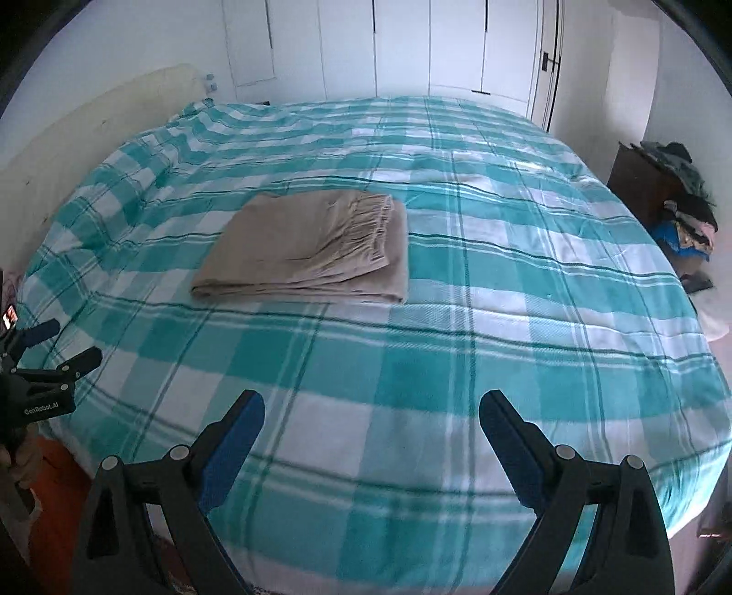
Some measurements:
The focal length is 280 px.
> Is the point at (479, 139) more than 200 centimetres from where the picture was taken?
No
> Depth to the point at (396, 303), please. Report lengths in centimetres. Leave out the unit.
35.6
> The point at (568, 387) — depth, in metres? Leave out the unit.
0.267
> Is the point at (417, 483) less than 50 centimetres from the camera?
Yes
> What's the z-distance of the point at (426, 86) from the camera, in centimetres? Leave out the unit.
159.7
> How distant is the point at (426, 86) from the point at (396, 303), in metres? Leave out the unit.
2.135
